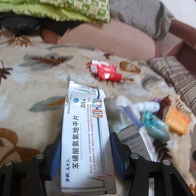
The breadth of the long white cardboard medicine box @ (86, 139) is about 0.050 meters.
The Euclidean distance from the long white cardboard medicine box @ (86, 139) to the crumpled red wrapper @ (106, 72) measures 0.221 meters.
